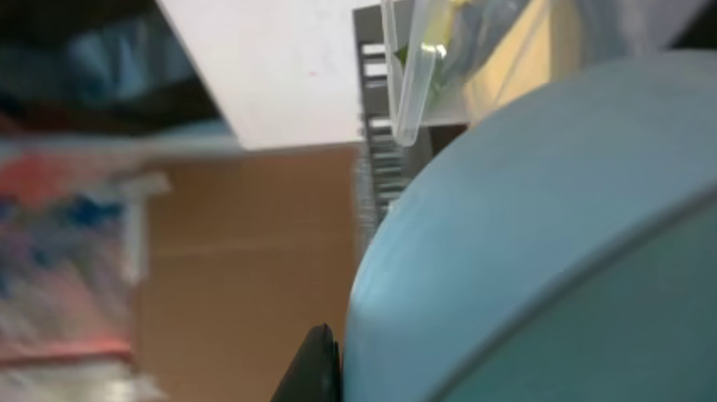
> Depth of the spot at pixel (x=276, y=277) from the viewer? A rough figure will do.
~46 inches
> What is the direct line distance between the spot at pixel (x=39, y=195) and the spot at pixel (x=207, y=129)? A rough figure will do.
~14 inches
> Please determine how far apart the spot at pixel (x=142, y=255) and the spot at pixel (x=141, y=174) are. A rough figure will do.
~7 inches
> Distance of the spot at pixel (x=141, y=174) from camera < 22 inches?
no
